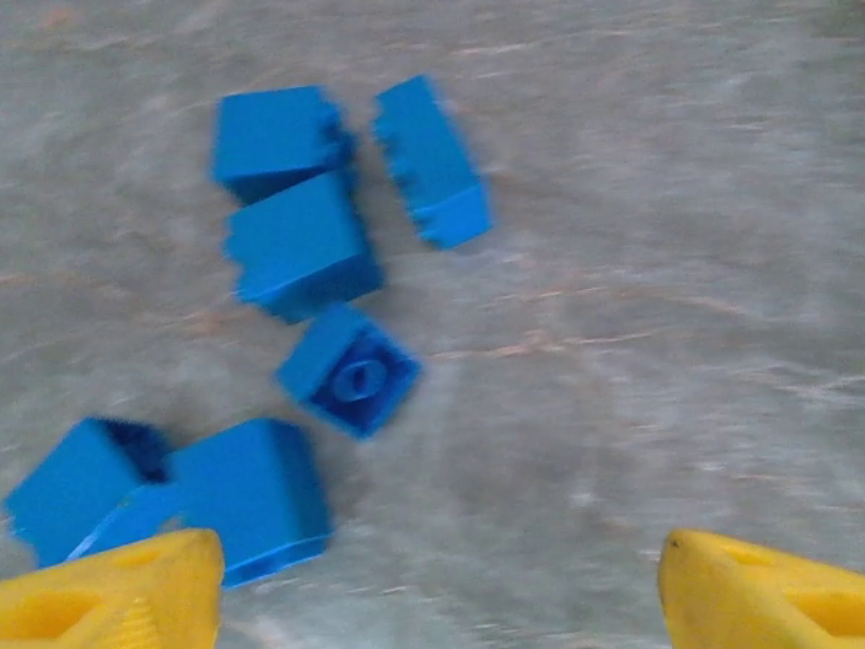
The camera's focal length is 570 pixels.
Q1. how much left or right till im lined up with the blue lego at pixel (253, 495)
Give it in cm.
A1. It comes to 5.4 cm to the left.

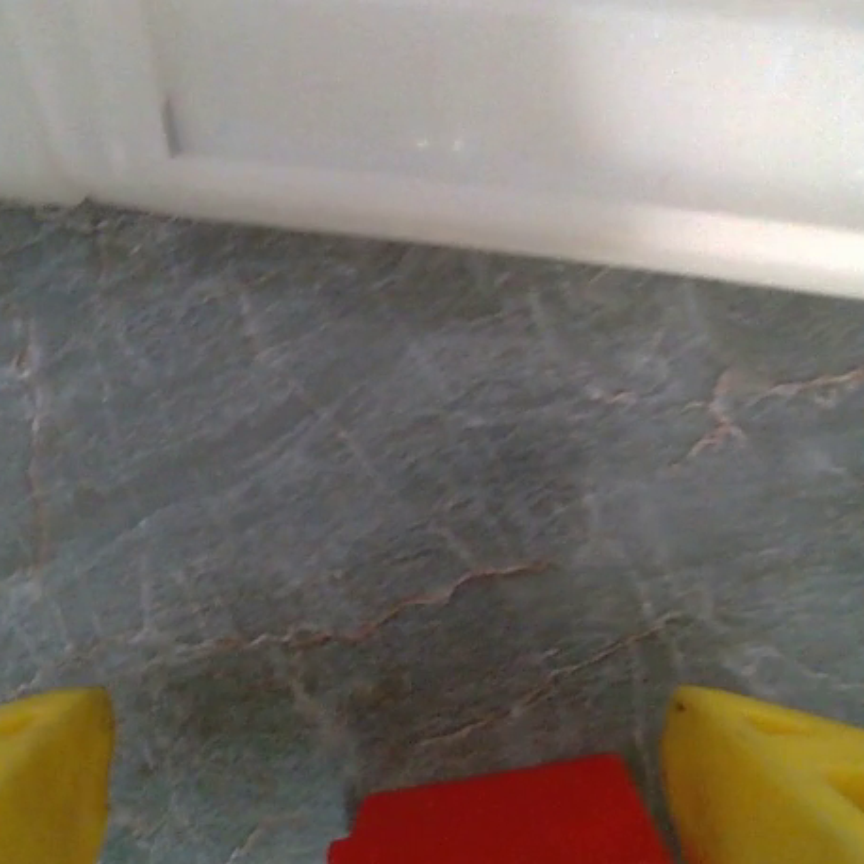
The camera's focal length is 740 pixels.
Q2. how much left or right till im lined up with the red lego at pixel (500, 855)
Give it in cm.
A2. It comes to 1.3 cm to the right.

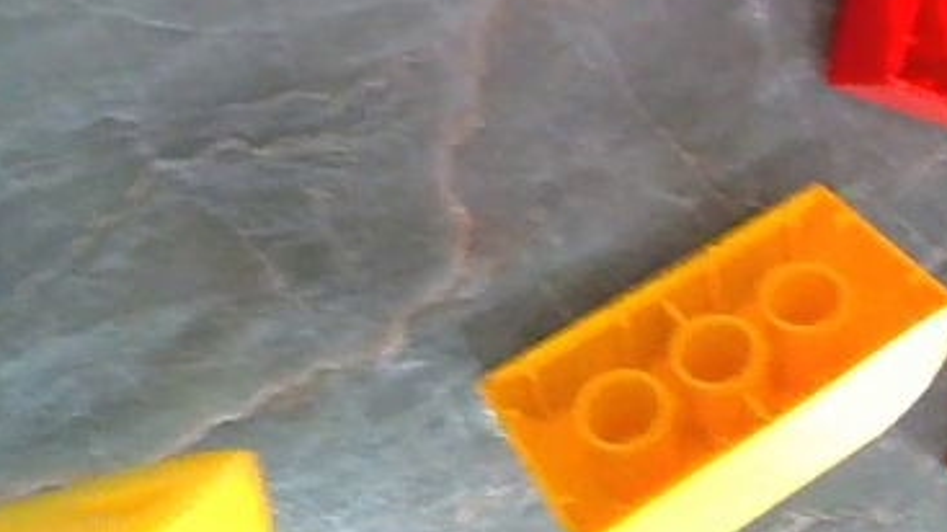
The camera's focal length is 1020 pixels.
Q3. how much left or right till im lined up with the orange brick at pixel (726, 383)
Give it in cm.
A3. It comes to 1.6 cm to the right.

